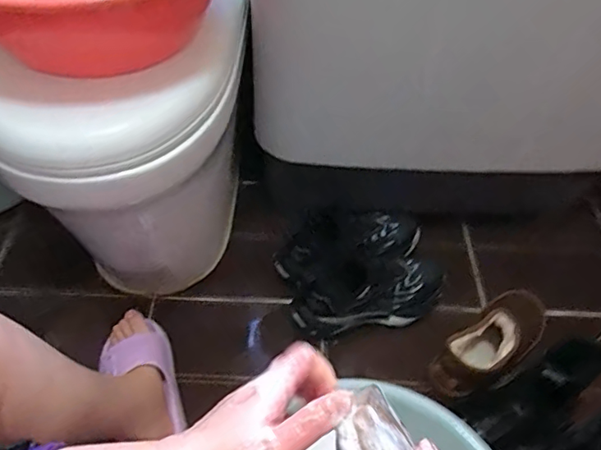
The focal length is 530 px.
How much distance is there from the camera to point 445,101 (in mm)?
908

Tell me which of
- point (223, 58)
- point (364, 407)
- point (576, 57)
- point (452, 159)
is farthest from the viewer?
point (452, 159)

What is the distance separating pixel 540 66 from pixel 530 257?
414 millimetres

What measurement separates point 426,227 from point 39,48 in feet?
2.313

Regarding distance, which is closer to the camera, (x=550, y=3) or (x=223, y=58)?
(x=223, y=58)

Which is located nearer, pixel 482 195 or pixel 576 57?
pixel 576 57

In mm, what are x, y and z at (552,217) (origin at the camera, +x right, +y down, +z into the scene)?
(495, -15, 1039)

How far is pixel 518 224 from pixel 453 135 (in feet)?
0.806

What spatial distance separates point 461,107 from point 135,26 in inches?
21.65

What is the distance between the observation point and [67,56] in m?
0.662

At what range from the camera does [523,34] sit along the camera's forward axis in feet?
2.717

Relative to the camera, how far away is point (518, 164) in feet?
3.143

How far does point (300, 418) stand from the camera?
323 mm

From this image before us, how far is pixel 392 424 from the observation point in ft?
1.104

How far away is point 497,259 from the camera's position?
3.584ft

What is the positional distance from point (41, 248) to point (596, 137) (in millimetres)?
1099

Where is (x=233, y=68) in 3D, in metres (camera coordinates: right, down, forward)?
(-0.089, -0.207, 0.700)

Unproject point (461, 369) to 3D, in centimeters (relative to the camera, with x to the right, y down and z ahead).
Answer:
(25.0, 22.5, 82.1)

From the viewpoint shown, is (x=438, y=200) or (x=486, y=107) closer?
(x=486, y=107)

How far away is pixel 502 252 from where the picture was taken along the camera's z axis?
108.4 cm

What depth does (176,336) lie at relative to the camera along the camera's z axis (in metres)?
1.090

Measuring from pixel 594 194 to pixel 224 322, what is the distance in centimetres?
76.5

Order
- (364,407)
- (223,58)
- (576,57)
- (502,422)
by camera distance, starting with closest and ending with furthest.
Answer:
(364,407)
(223,58)
(502,422)
(576,57)
